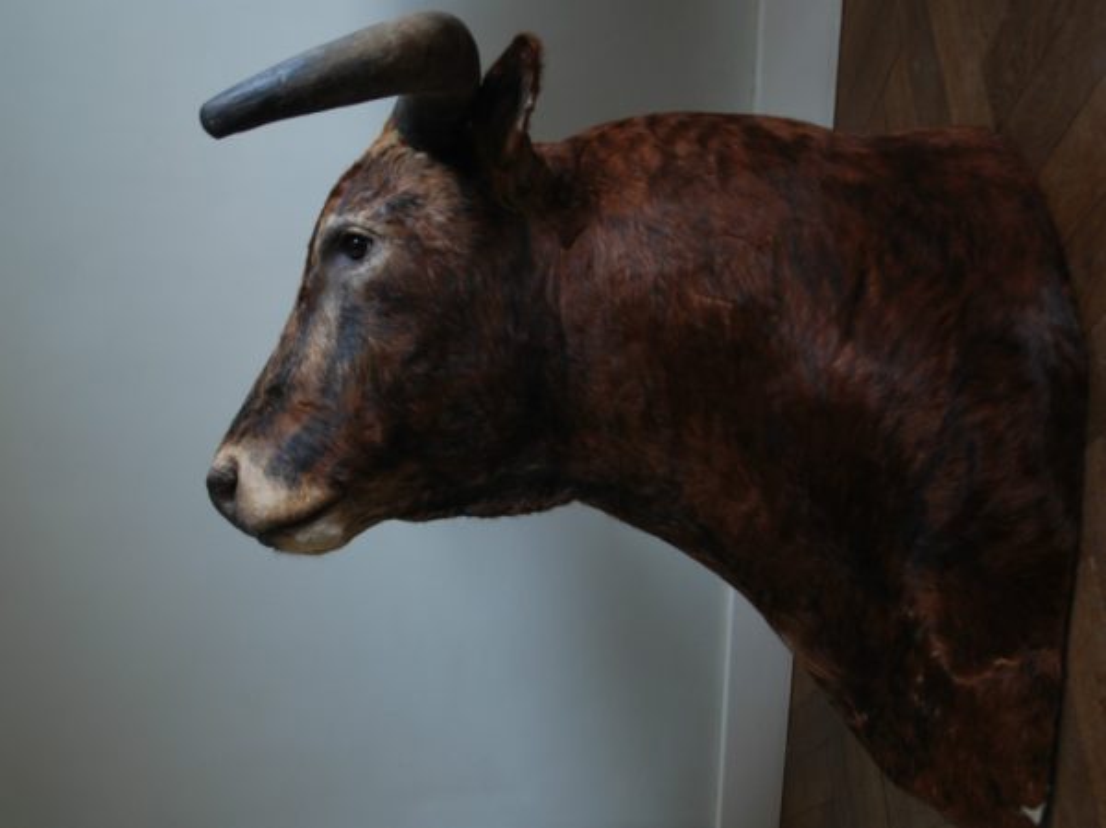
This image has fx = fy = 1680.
Operator: What's the camera's distance to the curved horn located at (362, 78)?
Robot: 1.67 meters.
Operator: How long would a straight line from pixel (677, 307) to the curved horn located at (362, 78) be?
Robot: 0.40 meters.
Operator: Measure the straight-line distance from pixel (559, 331) to pixel (935, 205).
Robot: 0.42 meters.
